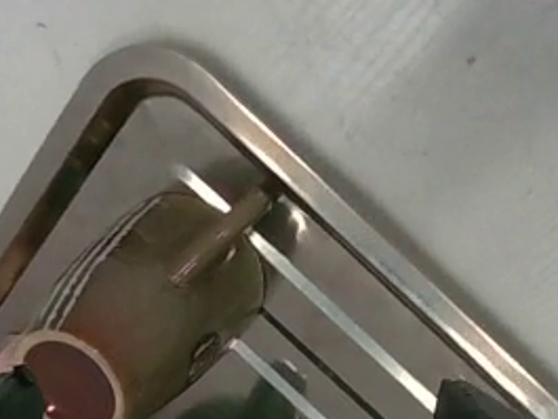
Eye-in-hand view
Question: Can you see a rack? Return a boolean.
Answer: true

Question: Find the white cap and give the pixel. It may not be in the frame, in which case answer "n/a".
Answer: n/a

